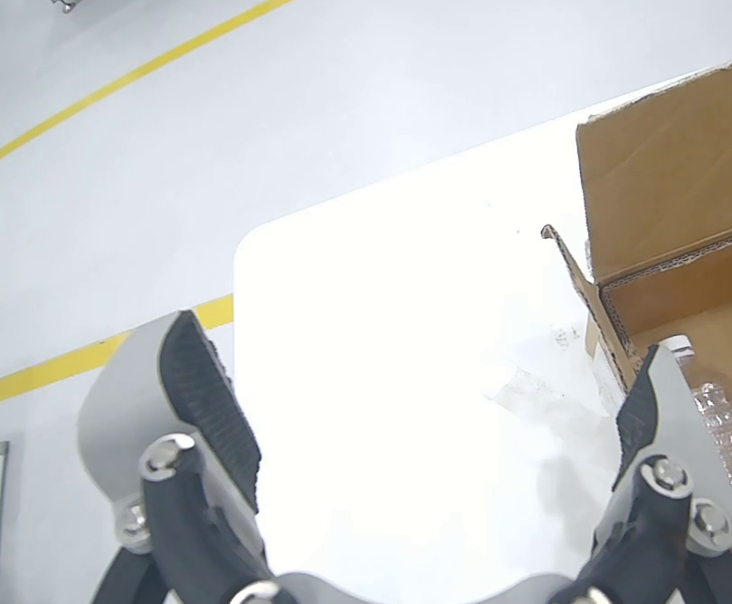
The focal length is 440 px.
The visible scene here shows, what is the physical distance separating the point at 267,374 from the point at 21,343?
5.721 feet

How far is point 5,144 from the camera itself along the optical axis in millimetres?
2518

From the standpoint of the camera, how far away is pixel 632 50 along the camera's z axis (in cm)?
124.4

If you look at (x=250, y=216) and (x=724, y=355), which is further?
(x=250, y=216)

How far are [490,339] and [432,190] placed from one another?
0.215 metres

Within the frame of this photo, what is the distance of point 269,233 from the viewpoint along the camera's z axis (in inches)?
25.30

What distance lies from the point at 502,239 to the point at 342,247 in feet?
0.683

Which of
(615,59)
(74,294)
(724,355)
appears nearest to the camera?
(724,355)

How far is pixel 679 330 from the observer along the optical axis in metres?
0.381

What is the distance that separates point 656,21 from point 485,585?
1.651m

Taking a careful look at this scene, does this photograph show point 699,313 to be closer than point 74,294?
Yes

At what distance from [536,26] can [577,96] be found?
0.353 meters

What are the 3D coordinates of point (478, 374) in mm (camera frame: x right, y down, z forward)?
(120, 78, 453)

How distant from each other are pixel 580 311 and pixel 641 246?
180mm

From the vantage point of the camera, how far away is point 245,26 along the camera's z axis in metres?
2.048

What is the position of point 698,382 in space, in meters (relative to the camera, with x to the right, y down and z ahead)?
(0.310, 0.074, 0.360)

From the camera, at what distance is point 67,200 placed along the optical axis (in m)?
2.052

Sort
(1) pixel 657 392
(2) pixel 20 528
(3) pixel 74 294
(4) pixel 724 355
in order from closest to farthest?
(1) pixel 657 392, (4) pixel 724 355, (2) pixel 20 528, (3) pixel 74 294

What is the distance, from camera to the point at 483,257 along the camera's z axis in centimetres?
50.0

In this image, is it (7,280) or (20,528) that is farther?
(7,280)

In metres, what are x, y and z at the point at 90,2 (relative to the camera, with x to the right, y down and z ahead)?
(-1.698, -1.845, 2.840)

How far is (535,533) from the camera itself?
1.232 feet

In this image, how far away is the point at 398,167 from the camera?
4.601 ft
